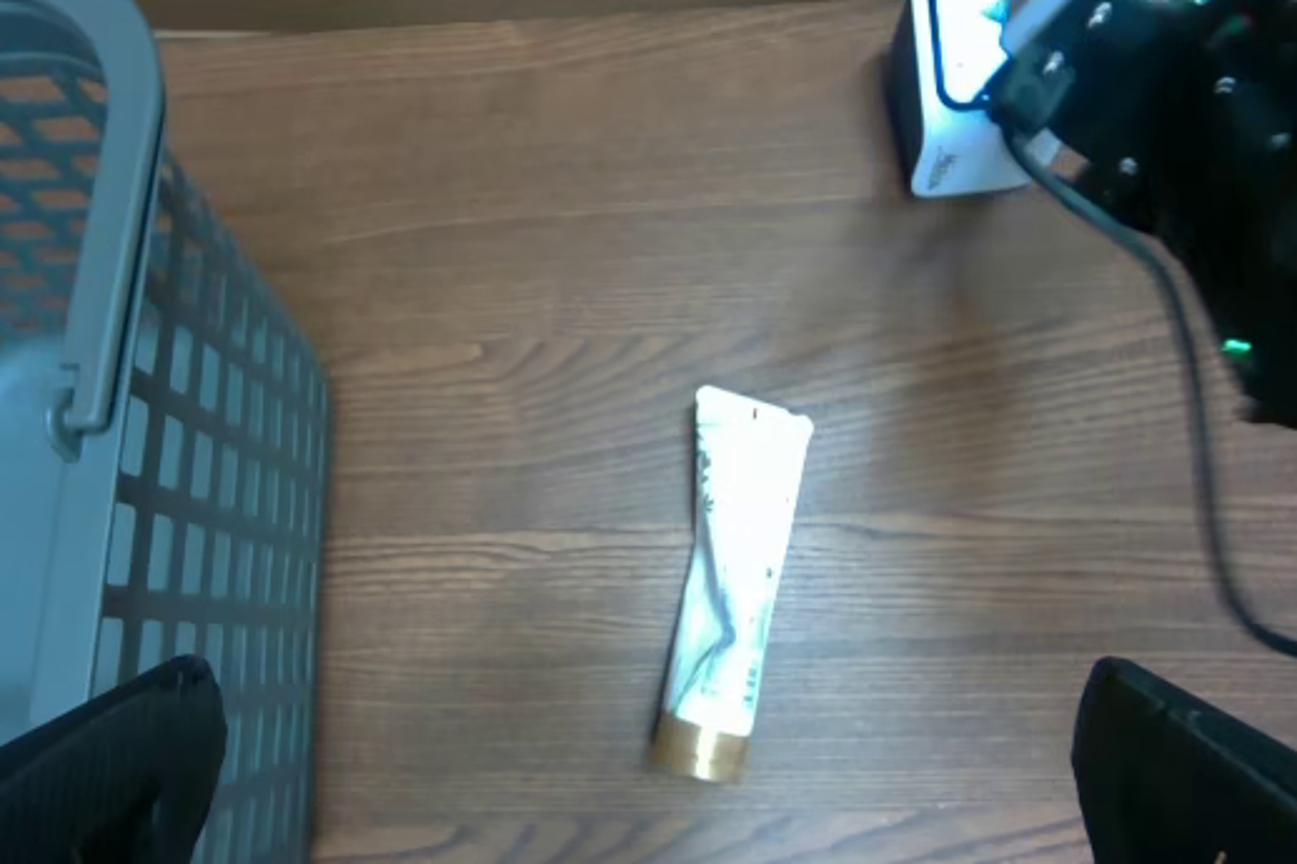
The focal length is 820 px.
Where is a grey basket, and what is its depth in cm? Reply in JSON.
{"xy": [76, 379], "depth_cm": 23.0}
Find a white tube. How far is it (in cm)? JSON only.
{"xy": [749, 434], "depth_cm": 47.1}
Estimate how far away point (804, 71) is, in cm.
57.1
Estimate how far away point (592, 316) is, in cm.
52.9
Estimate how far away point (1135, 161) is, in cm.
31.6
